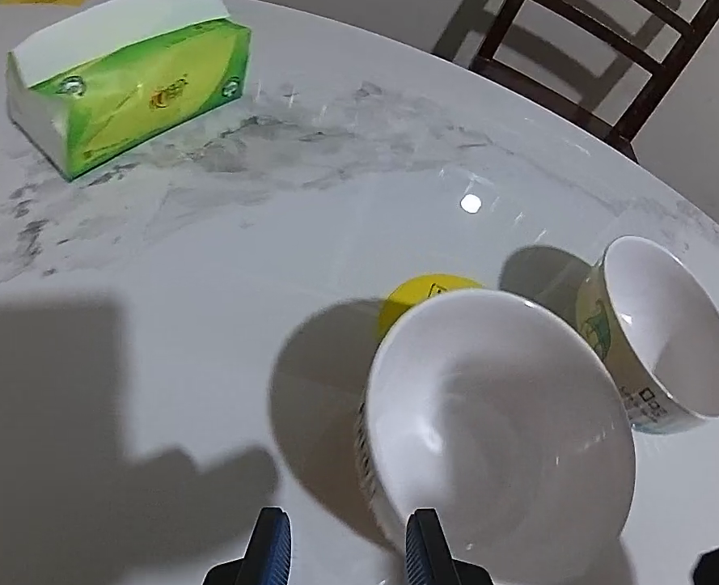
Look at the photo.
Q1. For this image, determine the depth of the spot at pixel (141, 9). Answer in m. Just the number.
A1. 0.236

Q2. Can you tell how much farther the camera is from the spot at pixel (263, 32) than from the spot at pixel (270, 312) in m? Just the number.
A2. 0.161

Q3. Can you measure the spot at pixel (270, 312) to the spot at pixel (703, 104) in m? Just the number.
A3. 1.127

